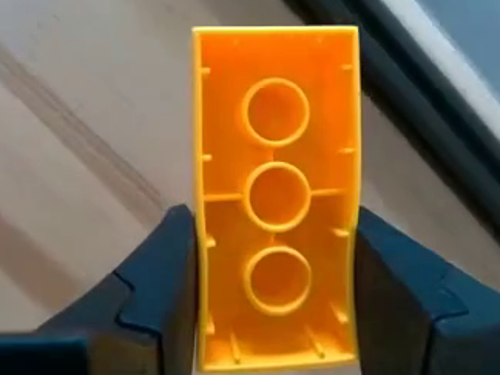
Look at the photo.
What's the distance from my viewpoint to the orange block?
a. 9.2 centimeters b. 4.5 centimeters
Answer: a.
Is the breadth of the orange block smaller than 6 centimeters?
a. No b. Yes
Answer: b.
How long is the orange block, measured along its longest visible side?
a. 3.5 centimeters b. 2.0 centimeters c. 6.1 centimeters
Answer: c.
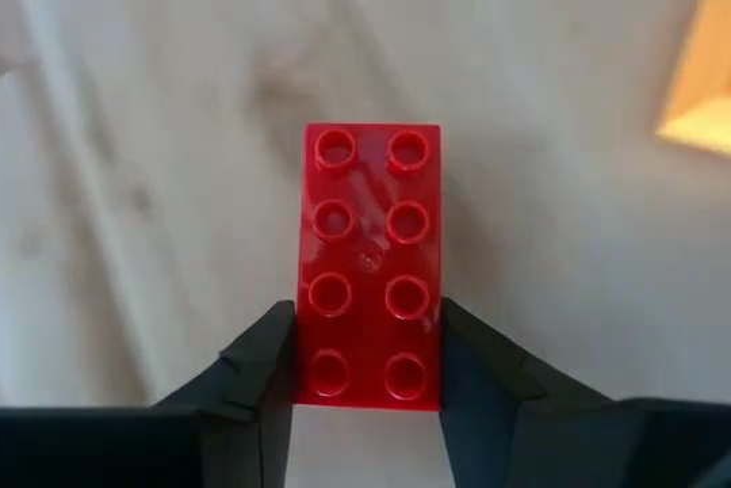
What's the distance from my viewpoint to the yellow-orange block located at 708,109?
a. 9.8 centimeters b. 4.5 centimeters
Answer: a.
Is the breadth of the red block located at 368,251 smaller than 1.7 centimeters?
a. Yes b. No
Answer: b.
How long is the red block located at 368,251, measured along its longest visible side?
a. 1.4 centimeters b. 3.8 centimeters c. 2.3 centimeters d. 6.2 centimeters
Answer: d.
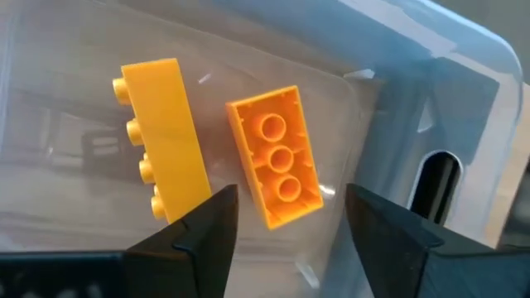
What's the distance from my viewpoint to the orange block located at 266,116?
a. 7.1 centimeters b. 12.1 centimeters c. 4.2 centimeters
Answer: b.
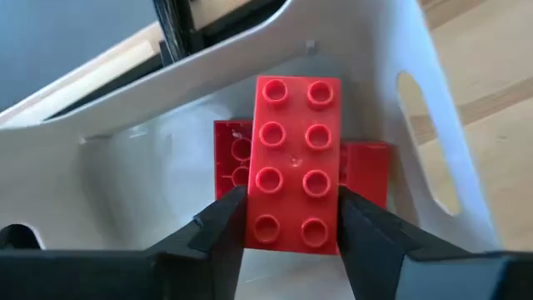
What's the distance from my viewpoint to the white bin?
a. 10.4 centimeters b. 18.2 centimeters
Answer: b.
